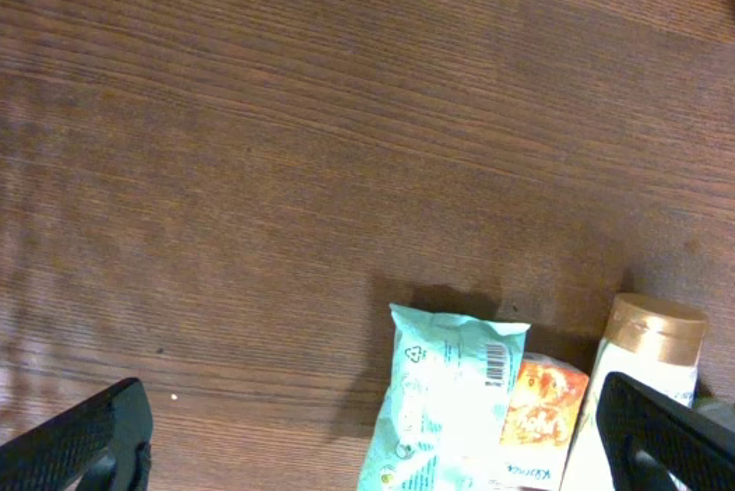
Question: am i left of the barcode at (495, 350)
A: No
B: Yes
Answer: B

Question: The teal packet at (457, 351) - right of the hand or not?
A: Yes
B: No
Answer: A

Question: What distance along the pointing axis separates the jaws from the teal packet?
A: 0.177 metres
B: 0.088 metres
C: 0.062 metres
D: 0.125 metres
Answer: D

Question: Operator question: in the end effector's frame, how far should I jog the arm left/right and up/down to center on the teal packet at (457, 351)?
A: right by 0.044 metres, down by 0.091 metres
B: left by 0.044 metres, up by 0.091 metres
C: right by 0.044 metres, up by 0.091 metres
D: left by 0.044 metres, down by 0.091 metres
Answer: A

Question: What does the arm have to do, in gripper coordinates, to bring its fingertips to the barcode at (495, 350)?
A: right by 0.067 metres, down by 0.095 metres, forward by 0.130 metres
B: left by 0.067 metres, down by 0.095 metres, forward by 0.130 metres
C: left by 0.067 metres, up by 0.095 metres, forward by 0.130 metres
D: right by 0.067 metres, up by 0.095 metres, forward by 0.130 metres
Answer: A

